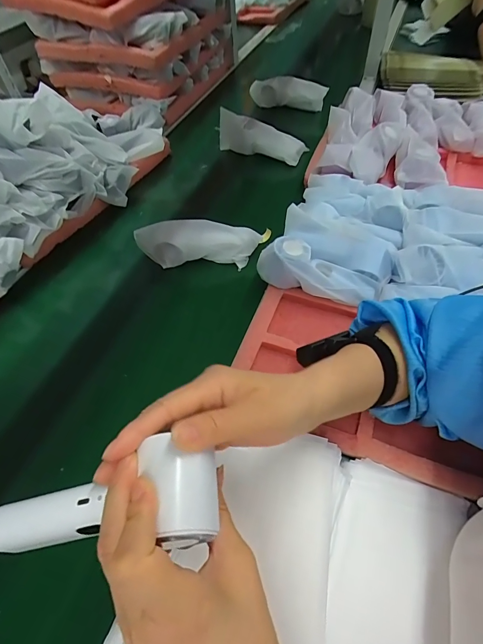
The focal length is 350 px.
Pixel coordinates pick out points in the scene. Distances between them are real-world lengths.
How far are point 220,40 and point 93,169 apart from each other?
2.052 ft

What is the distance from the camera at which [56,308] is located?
647 mm

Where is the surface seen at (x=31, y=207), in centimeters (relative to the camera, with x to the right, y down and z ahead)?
(-34.0, -18.5, 55.8)

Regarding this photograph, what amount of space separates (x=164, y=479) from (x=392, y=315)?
0.885ft

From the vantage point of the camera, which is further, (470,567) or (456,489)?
(456,489)

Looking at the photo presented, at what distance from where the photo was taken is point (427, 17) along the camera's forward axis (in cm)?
125.5

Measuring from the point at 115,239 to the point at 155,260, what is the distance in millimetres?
216

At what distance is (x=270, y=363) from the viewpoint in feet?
1.477

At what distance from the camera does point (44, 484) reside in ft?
2.249

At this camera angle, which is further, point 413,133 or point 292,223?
point 413,133

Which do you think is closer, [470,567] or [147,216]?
[470,567]

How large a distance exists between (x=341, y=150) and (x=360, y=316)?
0.376 metres

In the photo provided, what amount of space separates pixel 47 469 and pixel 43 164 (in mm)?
568

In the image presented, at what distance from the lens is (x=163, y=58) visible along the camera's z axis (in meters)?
0.764

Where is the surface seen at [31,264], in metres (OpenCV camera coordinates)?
(-0.356, -0.097, 0.584)

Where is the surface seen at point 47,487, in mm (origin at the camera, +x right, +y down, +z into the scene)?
(-386, 328, 686)

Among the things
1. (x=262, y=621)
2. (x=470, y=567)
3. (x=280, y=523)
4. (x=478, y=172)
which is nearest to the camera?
(x=262, y=621)

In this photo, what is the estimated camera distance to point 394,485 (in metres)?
0.356

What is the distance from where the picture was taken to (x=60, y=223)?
1.930 feet

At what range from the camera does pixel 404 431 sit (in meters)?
0.382

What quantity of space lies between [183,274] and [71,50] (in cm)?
63.5

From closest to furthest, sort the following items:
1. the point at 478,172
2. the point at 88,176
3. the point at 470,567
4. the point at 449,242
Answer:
the point at 470,567, the point at 449,242, the point at 88,176, the point at 478,172

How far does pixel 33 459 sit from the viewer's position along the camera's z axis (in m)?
0.674
